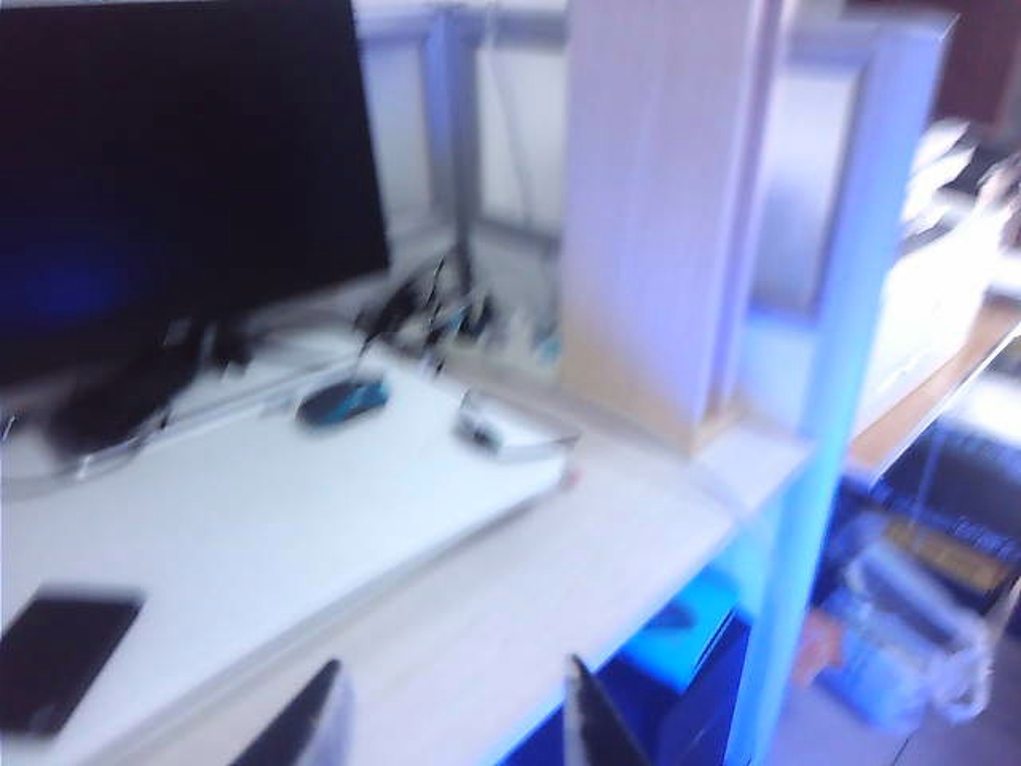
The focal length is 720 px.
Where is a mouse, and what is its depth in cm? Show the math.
Position in the image: (353, 398)
Endpoints: (300, 419), (384, 384)
Apparent span = √((384 − 300)² + (419 − 384)²) = 91 px
Physical span ≈ 9.5 cm
Depth = focal length × physical span / apparent span = 720 × 9.5 / 91 = 75.2 cm
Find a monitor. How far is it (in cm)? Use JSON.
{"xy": [189, 171], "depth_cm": 70.9}
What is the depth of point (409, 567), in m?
0.600
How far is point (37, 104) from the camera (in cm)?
60.6
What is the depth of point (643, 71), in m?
0.677
